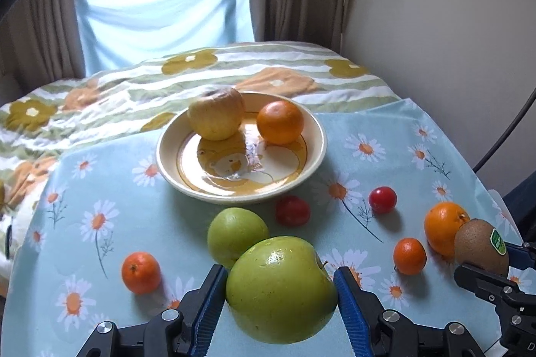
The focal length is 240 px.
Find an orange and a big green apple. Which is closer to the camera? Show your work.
Orange: at (280, 122), depth ≈ 25.5 cm
Big green apple: at (281, 288), depth ≈ 9.2 cm
Depths: 9.2 < 25.5
Closer to the camera: big green apple
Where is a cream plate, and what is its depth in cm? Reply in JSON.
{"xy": [314, 156], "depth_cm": 25.5}
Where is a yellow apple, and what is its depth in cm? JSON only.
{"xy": [216, 113], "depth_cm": 23.9}
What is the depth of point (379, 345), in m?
0.07
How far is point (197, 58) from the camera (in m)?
0.84
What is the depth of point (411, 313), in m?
0.18
